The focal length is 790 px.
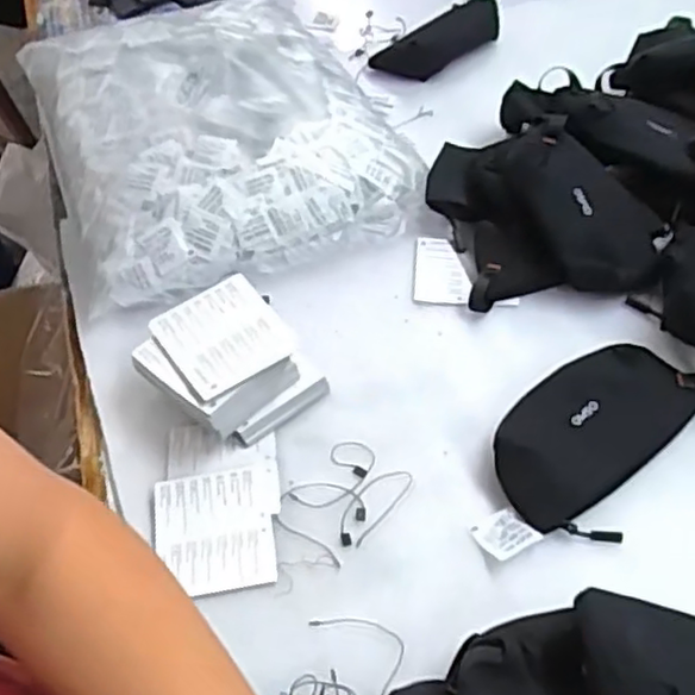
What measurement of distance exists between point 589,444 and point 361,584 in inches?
8.49

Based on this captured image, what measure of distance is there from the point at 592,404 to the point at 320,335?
252mm

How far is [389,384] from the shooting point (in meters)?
0.697

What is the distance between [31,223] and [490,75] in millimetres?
836

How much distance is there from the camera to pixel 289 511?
628 millimetres

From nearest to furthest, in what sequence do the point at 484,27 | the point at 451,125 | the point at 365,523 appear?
the point at 365,523 < the point at 451,125 < the point at 484,27

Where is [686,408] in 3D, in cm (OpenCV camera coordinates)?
(28.5, 5.2, 65.9)

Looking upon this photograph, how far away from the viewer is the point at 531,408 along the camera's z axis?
0.654m

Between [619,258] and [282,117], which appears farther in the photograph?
[282,117]

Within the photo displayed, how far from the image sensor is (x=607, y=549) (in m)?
0.597

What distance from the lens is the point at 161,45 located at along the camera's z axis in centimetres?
91.4

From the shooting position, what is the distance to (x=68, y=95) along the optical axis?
895 mm

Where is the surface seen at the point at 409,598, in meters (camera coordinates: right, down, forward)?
(0.046, 0.183, 0.575)

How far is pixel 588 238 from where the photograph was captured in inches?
29.93

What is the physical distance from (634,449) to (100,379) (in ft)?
1.545

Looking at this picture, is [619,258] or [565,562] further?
[619,258]

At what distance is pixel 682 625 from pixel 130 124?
68.9 cm

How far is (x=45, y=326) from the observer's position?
1.079 m

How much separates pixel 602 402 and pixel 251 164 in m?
0.402

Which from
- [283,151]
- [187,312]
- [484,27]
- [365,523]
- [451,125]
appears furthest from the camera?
[484,27]

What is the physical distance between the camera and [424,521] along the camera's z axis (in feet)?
2.030

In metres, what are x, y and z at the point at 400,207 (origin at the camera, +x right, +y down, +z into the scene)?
(0.055, -0.144, 0.818)

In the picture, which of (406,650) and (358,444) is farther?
(358,444)
